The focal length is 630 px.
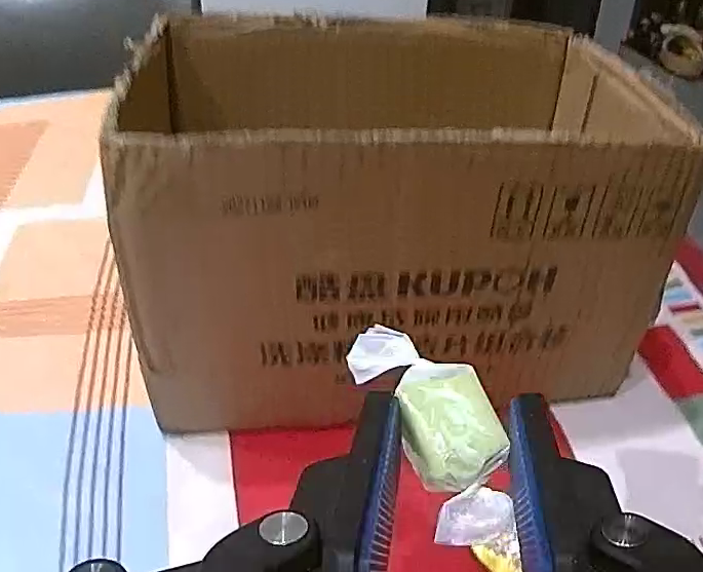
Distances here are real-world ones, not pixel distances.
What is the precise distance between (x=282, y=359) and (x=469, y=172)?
0.11 metres

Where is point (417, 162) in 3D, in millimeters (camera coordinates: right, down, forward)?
(21, -40, 204)

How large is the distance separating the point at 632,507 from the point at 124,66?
660 millimetres

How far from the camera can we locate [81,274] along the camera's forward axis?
378 mm

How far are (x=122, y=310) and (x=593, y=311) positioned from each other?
0.841 ft

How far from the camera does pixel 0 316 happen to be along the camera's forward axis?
1.122ft

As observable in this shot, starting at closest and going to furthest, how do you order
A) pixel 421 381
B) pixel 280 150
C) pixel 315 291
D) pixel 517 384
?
pixel 421 381 < pixel 280 150 < pixel 315 291 < pixel 517 384

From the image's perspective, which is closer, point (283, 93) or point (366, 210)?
point (366, 210)

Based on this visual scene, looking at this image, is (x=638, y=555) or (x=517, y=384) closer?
(x=638, y=555)

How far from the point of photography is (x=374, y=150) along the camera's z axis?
199 mm

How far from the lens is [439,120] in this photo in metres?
0.35

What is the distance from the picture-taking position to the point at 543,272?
0.24 m

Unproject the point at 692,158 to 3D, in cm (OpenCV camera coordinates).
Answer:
(13.0, -4.9, 21.4)

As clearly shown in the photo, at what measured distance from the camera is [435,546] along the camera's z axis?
0.25 m

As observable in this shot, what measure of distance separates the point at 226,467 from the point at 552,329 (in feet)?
0.52

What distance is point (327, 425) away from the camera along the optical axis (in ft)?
0.96

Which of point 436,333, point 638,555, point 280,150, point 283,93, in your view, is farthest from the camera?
point 283,93

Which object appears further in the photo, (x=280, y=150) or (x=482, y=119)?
(x=482, y=119)

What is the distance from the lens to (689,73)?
1.93 metres

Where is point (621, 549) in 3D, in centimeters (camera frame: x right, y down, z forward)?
(3.3, 3.4, 7.0)

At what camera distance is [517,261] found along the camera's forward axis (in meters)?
0.24

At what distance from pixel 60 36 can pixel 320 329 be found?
598 mm

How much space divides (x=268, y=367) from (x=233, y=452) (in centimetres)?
5.2
